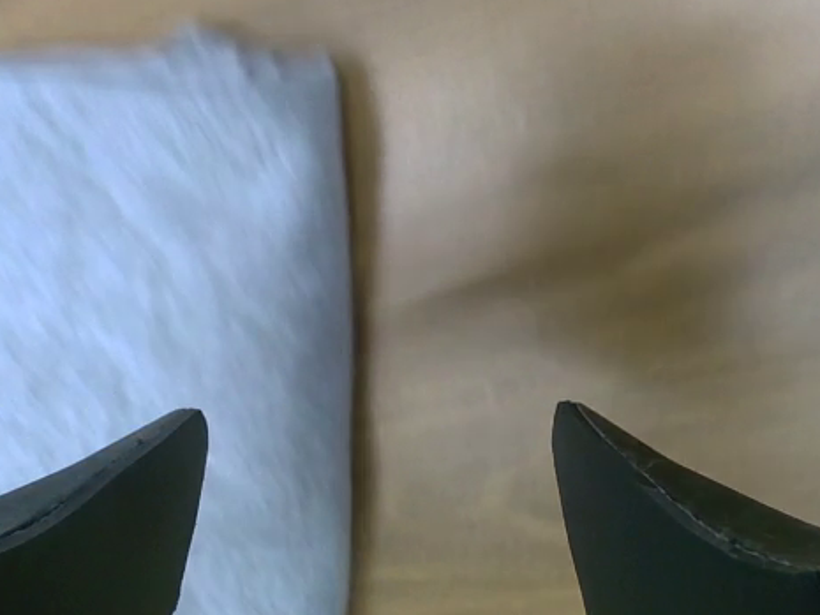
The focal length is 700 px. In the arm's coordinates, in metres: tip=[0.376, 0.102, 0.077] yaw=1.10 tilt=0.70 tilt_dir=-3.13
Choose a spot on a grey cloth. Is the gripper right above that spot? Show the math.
Grey cloth: at (90, 242)
Going straight down, the gripper lands at: (446, 358)
Gap right in the image: about -0.113 m
Gap up in the image: about 0.029 m
Image right, in the arm's axes = (cos(yaw), sin(yaw)) = (cos(1.10), sin(1.10)) = (0.454, 0.891)
Image up, in the arm's axes = (-sin(yaw), cos(yaw)) = (-0.891, 0.454)
Move = gap right * image right + gap up * image up = -0.113 * (0.454, 0.891) + 0.029 * (-0.891, 0.454) = (-0.077, -0.088) m
New position = tip + move = (0.376, 0.102) + (-0.077, -0.088) = (0.299, 0.014) m
Length of the move = sqrt((-0.077)^2 + (-0.088)^2) = 0.117 m
Lined up (within 0.02 m)? 0.117 >= 0.02, so no
